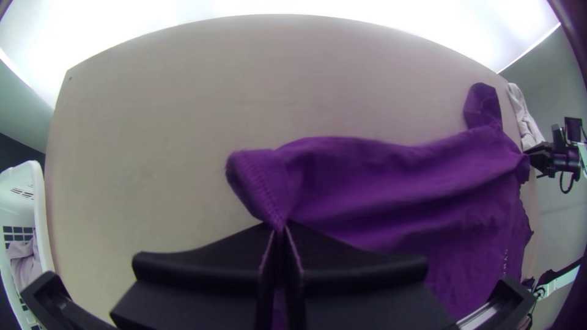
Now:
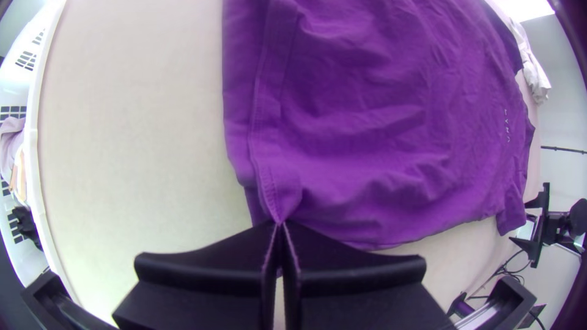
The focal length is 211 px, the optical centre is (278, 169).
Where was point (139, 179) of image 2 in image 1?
out of view
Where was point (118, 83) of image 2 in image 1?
out of view
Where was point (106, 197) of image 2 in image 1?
out of view
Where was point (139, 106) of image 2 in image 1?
out of view
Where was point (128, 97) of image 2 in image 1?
out of view
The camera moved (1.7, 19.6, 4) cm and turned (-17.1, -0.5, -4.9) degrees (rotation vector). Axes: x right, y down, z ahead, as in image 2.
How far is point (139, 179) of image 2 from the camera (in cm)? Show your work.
Same point in image 1: out of view, so can't triangulate
Estimated depth: about 14.6 cm
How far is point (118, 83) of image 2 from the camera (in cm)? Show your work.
Same point in image 1: out of view, so can't triangulate
Estimated depth: about 13.5 cm
